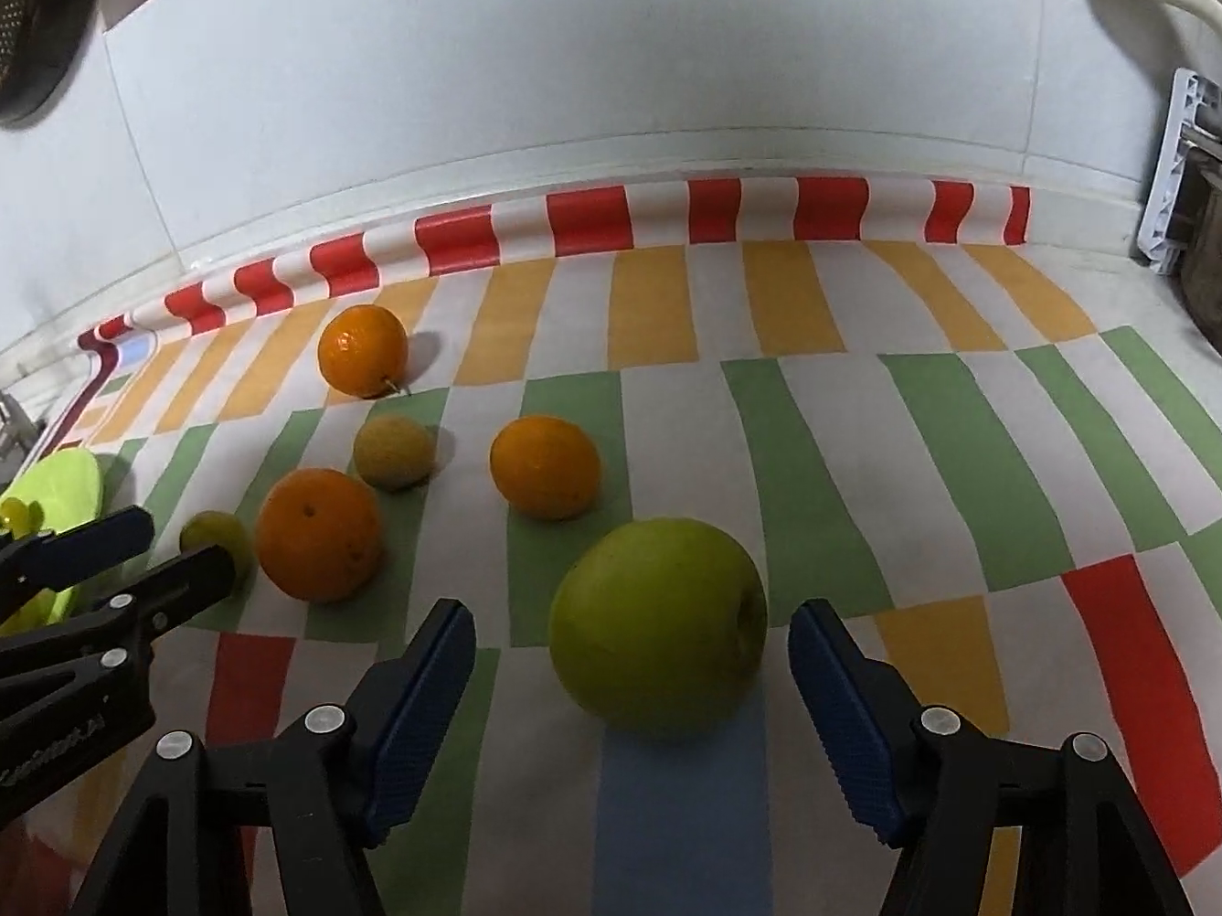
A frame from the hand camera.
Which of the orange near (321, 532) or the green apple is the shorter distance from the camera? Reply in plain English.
Out of the orange near (321, 532) and the green apple, closest to the camera is the green apple.
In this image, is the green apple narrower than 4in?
yep
